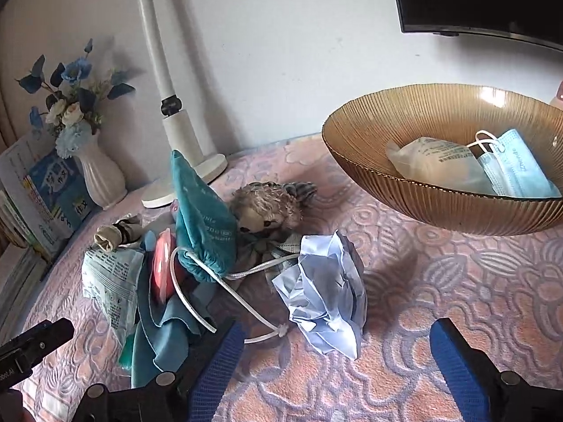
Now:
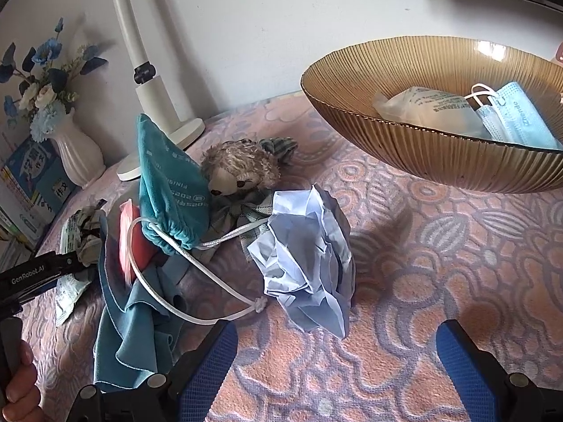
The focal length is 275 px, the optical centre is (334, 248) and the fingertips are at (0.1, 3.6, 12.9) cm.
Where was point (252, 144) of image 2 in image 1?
[278, 188]
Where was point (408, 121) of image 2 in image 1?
[416, 173]
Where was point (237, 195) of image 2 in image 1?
[263, 233]
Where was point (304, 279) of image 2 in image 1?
[324, 309]
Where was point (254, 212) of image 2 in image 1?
[278, 249]
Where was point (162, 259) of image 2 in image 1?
[193, 285]
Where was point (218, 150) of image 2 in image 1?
[247, 191]
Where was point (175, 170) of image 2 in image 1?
[204, 205]
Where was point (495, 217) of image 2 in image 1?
[491, 257]
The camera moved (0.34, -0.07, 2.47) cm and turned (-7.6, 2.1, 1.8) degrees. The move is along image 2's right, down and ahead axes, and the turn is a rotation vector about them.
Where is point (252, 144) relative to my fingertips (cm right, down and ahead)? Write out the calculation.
Same point in image 1: (278, 188)
Lens distortion: too large to triangulate
Estimated depth ≈ 17.2 cm
Right of the camera ≈ -5.6 cm
Down from the camera ≈ -7.1 cm
Offset = (right, down, depth) - fingertips = (-5.6, -7.1, 17.2) - (0.1, 3.6, 12.9) = (-5.7, -10.7, 4.3) cm
Is that point where the fingertips would close? no
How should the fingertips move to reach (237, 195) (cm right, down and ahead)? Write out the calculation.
Same point in image 1: (263, 233)
Lens distortion: too large to triangulate
Estimated depth ≈ 18.2 cm
Right of the camera ≈ -6.8 cm
Down from the camera ≈ -3.7 cm
Offset = (right, down, depth) - fingertips = (-6.8, -3.7, 18.2) - (0.1, 3.6, 12.9) = (-6.9, -7.3, 5.3) cm
Is that point where the fingertips would close? no
